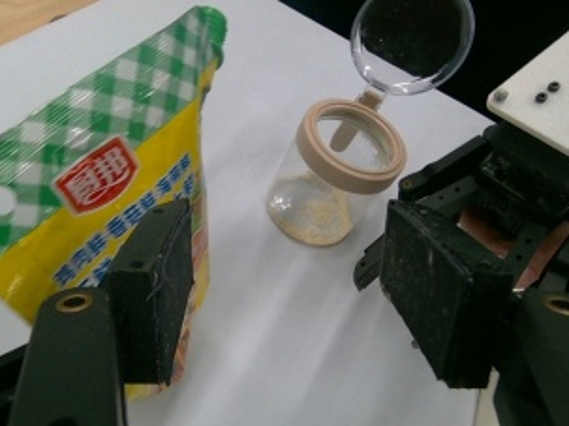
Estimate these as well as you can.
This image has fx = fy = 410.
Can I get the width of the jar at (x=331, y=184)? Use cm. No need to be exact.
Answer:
7 cm
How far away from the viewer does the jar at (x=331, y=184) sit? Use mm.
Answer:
281 mm
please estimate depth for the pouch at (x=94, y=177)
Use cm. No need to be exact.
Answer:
12 cm
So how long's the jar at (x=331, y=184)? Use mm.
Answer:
117 mm
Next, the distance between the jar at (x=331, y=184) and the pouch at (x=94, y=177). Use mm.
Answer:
194 mm
